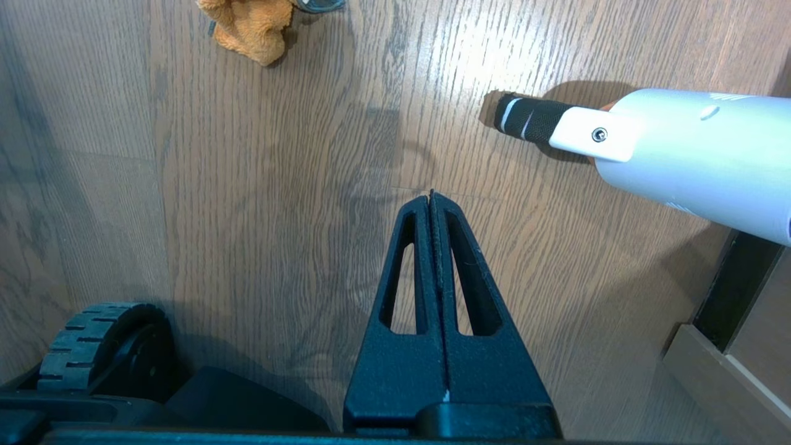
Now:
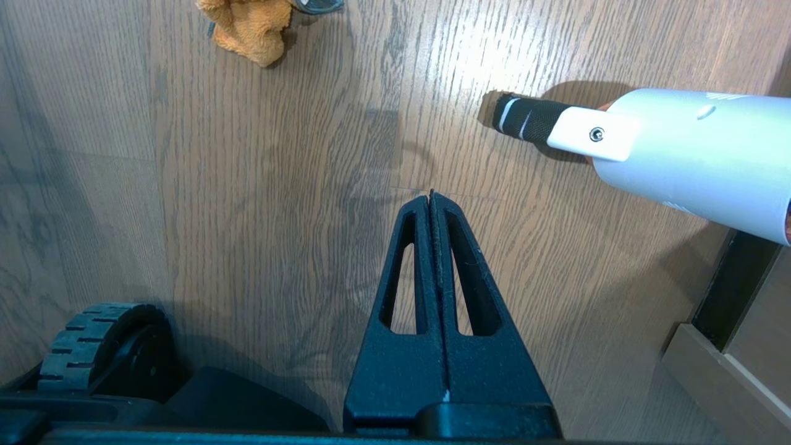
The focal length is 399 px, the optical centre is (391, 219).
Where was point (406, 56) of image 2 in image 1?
[407, 55]
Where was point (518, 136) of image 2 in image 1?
[519, 136]
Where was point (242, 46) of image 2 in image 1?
[243, 45]
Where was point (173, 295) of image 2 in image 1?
[174, 294]
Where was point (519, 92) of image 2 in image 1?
[521, 92]
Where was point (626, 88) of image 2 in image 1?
[629, 88]
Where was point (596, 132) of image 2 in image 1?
[598, 132]
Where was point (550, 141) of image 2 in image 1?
[552, 141]
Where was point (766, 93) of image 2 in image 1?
[769, 93]
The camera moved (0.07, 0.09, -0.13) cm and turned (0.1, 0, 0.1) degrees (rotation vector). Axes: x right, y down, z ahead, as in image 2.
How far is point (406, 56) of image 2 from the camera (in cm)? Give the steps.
Same point in image 1: (407, 55)
Lens distortion: small
With the camera's turn undone = (407, 55) rotated by (-0.1, 0, -0.1) degrees = (407, 56)
Shift in x = 407 − 406 = 1 px, too small to triangulate
Estimated depth ≈ 37.5 cm
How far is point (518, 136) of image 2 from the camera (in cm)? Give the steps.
Same point in image 1: (519, 136)
Lens distortion: small
With the camera's turn undone = (519, 136) rotated by (-0.1, 0, -0.1) degrees = (519, 137)
Shift in x = 519 − 518 = 1 px, too small to triangulate
Estimated depth ≈ 31.9 cm
